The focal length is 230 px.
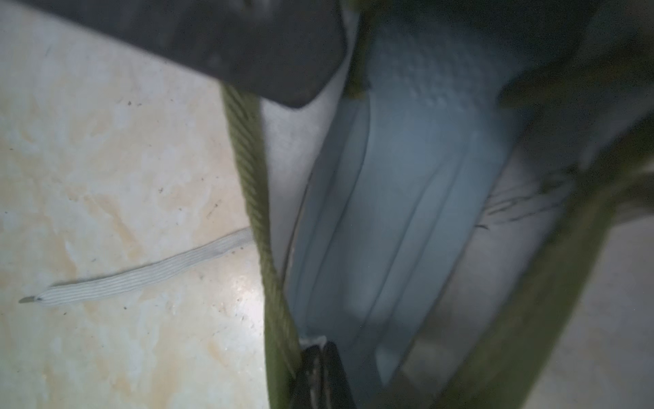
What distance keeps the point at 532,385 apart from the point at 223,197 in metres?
0.18

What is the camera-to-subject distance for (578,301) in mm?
105

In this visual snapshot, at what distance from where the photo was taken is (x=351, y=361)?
0.12 metres

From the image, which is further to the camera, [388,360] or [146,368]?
[146,368]

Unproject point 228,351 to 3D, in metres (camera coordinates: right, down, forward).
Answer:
(-0.057, 0.076, 0.138)

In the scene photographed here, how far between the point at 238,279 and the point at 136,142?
110 mm

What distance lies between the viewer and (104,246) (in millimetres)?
156

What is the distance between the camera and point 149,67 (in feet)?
0.49

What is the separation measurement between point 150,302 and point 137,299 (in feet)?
0.04

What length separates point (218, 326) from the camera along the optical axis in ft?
0.46

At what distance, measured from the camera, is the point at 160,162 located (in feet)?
0.49

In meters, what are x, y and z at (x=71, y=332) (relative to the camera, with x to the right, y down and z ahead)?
(-0.177, 0.076, 0.161)

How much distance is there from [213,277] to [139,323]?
62 mm

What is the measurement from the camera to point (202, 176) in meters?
0.14

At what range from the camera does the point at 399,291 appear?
0.388ft

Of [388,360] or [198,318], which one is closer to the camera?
[388,360]

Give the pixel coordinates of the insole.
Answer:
(389, 212)

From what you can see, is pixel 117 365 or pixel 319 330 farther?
pixel 117 365
